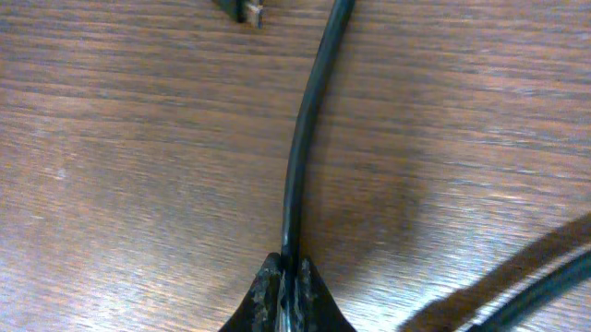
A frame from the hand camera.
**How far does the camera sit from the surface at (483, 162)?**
8.7 cm

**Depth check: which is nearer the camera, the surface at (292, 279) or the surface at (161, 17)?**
the surface at (292, 279)

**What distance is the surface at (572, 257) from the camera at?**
8.5 cm

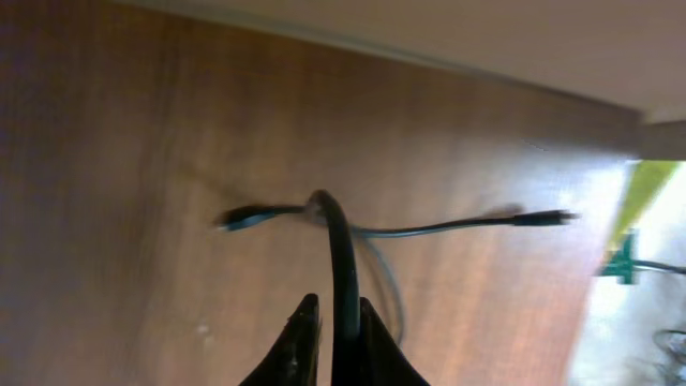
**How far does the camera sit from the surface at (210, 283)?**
31.6 cm

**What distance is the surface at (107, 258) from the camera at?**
32.0 cm

